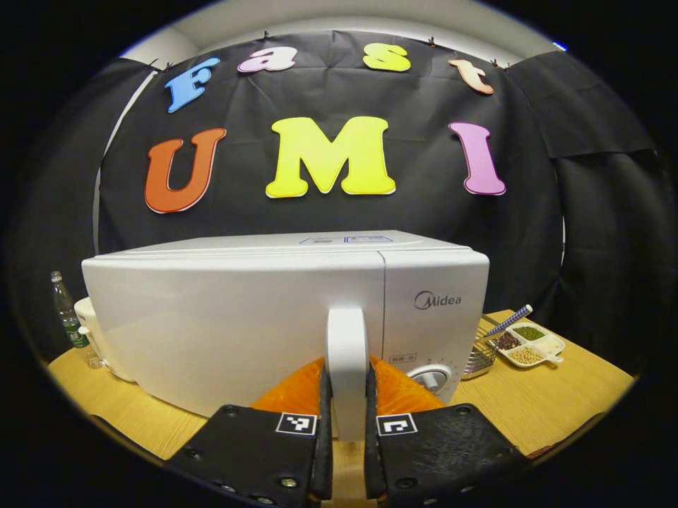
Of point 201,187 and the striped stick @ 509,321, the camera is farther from point 201,187.
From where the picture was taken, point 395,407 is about 77 mm away.
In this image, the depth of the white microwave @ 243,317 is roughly 126 mm.
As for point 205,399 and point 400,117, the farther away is point 400,117.
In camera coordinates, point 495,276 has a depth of 554 mm.
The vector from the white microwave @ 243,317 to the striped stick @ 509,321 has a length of 299 mm.
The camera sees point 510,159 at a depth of 526 mm.
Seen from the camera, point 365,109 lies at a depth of 532 mm.
